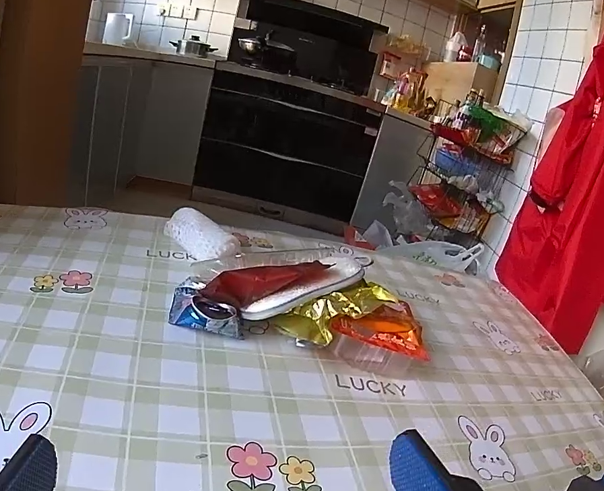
ok so the glossy plastic tablecloth located at (102, 367) and the wrappers located at (351, 313), which one is further away from the camera in this shot
[A] the wrappers
[B] the glossy plastic tablecloth

[A]

Compute the depth of point (161, 401) in camera coordinates.
[A] 51.5 centimeters
[B] 33.0 centimeters

[B]

Which of these two is further from the camera: point (129, 167), point (240, 369)?
[A] point (129, 167)
[B] point (240, 369)

[A]

What margin of depth does point (95, 36) have over point (324, 369)?
[A] 177.1 centimeters
[B] 85.9 centimeters

[A]

I'm wondering how far point (161, 401) is from the wrappers located at (351, 313).
[A] 21.9 centimeters
[B] 11.6 centimeters

[A]

quick q: point (204, 177) under 510 centimeters from the cam?
[A] Yes
[B] No

[A]

How far off is point (129, 311) from whoever took this picture?
[A] 208.7 centimeters
[B] 43.3 centimeters
[C] 73.2 centimeters
[D] 123.6 centimeters

[B]

